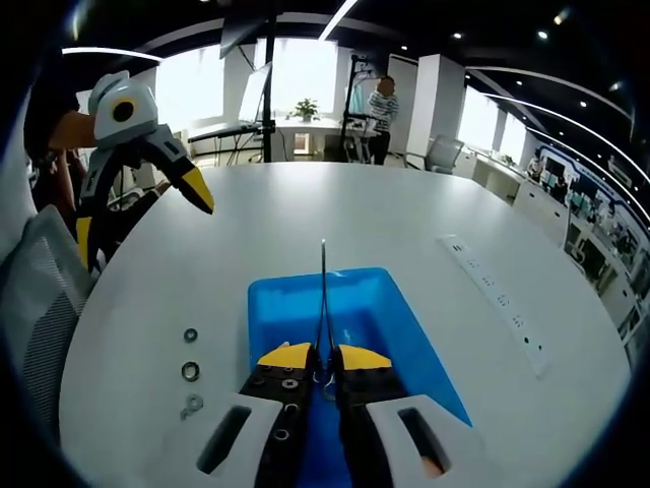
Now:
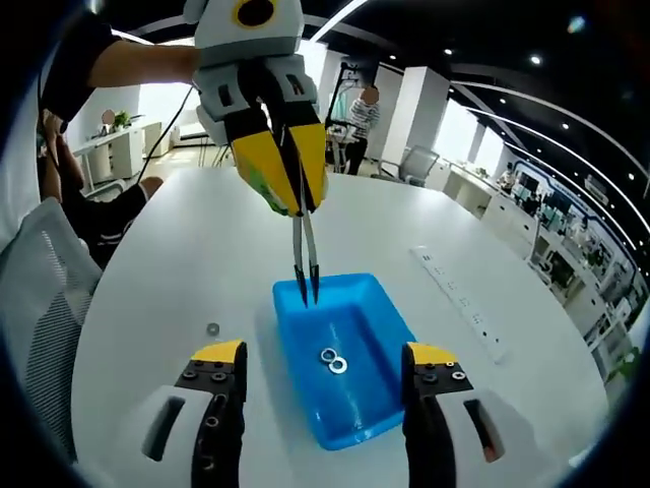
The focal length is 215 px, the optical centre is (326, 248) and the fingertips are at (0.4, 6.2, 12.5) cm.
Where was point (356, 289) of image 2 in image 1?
[366, 286]
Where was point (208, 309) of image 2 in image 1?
[192, 313]
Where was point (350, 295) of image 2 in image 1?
[358, 293]
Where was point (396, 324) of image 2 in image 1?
[411, 327]
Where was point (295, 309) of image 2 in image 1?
[273, 310]
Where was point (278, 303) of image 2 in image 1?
[252, 304]
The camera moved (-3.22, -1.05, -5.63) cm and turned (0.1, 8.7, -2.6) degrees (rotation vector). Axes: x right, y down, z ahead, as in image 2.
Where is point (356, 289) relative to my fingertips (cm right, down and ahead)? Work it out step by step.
In image 1: (366, 286)
Lens distortion: small
With the camera's turn undone = (366, 286) rotated by (-0.1, -8.7, 2.6) degrees = (331, 287)
Disparity in x = 331 - 356 = -25 px
Pixels from centre = 331 - 326 = 5 px
Depth = (focal length * move right - pixels from centre * move ahead) / disparity = (215 * (-3.22) - 5 * (-5.63)) / (-25) = (-692.3 - (-28.15)) / (-25) = -664.15 / (-25) = 26.6 cm
Right of the camera: about 3.9 cm
Down from the camera: about 5.1 cm
From the fingertips = (right, down, depth) - fingertips = (3.9, 5.1, 26.6) - (0.4, 6.2, 12.5) = (3.5, -1.1, 14.1) cm
Is that point where the fingertips would close? no
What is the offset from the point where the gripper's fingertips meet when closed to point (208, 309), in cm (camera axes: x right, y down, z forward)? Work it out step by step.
In image 1: (192, 313)
Lens distortion: too large to triangulate
Depth by eye: about 22.1 cm
Right of the camera: about -14.0 cm
Down from the camera: about 7.2 cm
From the fingertips = (right, down, depth) - fingertips = (-14.0, 7.2, 22.1) - (0.4, 6.2, 12.5) = (-14.4, 1.0, 9.6) cm
Is that point where the fingertips would close? no
